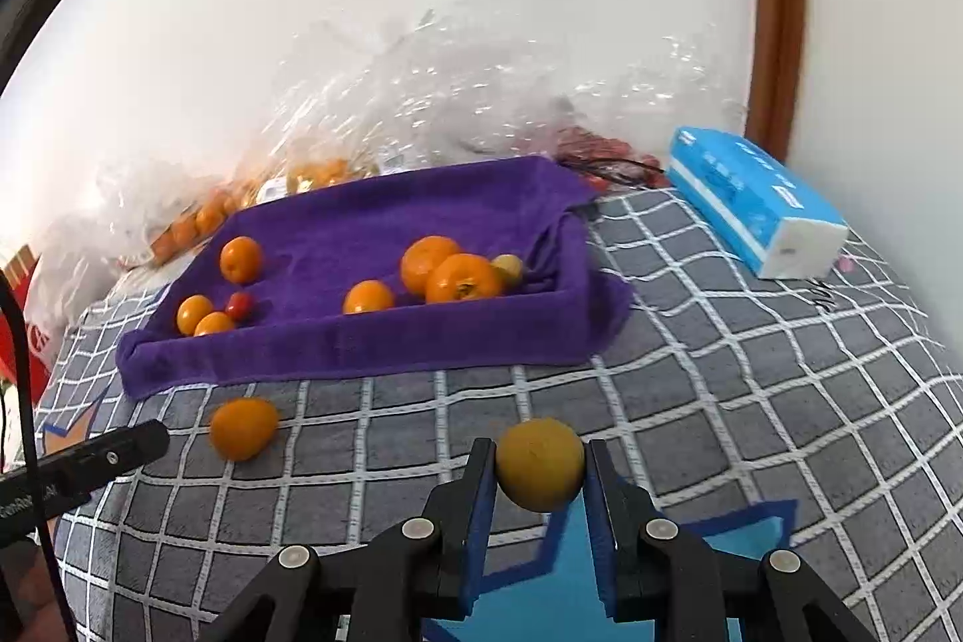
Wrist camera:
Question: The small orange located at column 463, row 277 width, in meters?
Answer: Around 0.039 meters, I'd say.

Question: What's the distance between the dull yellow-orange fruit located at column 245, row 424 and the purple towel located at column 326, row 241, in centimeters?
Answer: roughly 20.7 centimeters

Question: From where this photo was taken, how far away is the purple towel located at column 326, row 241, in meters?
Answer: Roughly 0.321 meters from the viewpoint.

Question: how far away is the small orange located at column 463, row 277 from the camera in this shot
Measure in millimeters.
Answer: Approximately 213 millimeters.

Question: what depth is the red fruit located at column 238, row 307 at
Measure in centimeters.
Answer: 23.7 centimeters or so.

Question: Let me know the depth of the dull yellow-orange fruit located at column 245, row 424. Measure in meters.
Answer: Roughly 0.167 meters.

